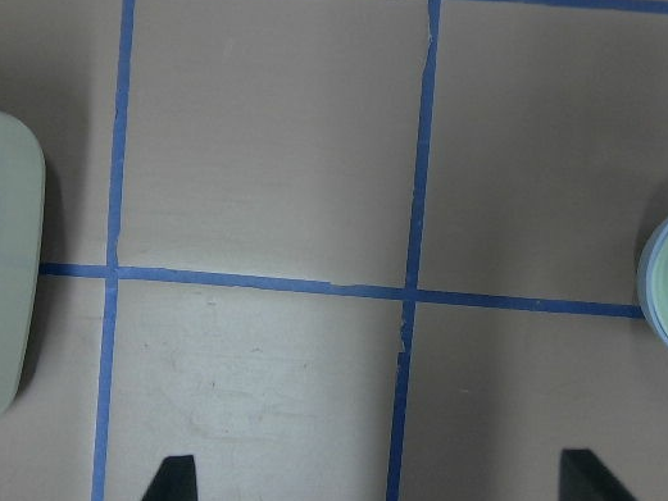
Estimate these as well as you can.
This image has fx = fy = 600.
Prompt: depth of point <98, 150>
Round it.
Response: Estimated at 0.47 metres.

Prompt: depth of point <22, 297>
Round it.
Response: Estimated at 0.45 metres.

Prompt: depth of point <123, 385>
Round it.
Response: Estimated at 0.49 metres.

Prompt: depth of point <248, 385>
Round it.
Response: Estimated at 0.49 metres.

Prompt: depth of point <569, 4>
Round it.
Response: Estimated at 0.45 metres.

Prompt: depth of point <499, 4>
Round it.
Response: Estimated at 0.45 metres.

